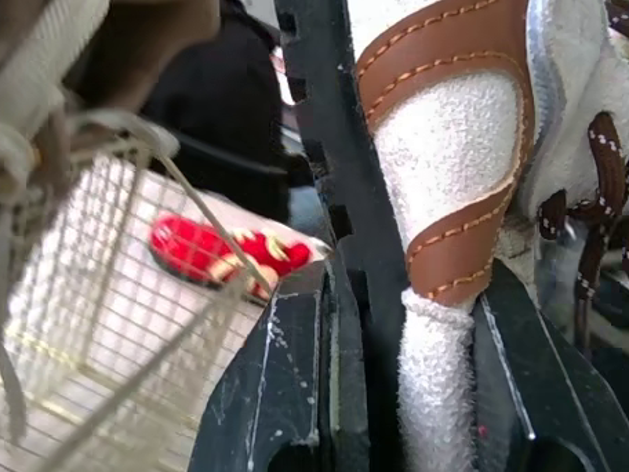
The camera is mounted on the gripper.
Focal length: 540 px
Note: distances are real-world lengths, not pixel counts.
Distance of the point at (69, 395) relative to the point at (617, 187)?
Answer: 34.3 cm.
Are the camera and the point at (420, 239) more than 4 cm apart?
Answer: Yes.
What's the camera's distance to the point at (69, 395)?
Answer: 34.5 cm.
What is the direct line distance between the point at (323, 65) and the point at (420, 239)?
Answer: 2.9 cm.
